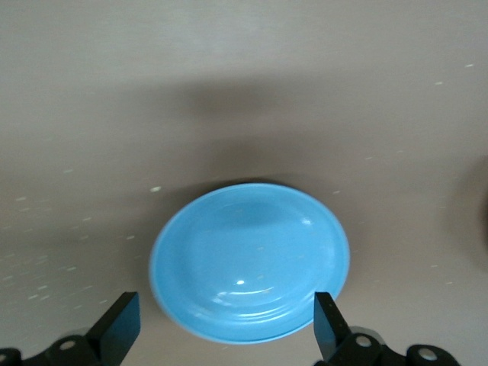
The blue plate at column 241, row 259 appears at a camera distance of 32 centimeters.
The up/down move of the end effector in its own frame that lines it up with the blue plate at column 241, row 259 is 3 centimeters down.
